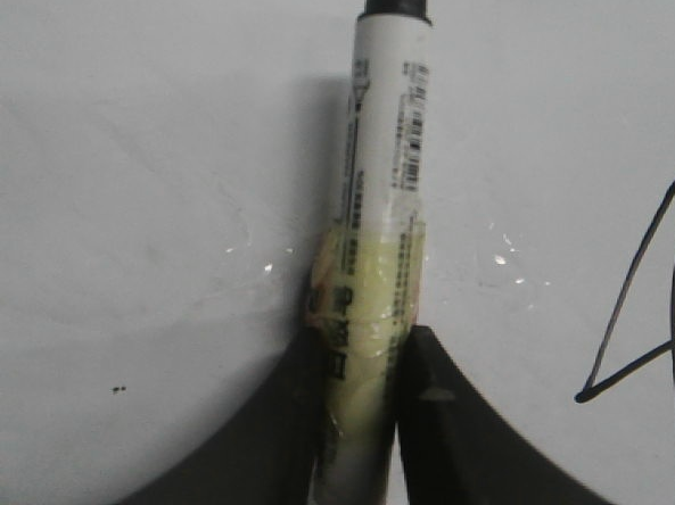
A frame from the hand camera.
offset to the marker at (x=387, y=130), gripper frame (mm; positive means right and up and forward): [+4, +50, +0]
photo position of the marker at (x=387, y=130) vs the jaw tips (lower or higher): higher
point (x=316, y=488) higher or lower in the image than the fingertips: lower
